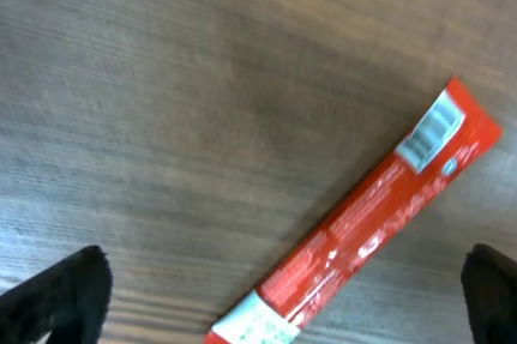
- fingertips—the barcode strip at pixel column 438, row 126 distance in cm? Leave out the unit.
= 9.9
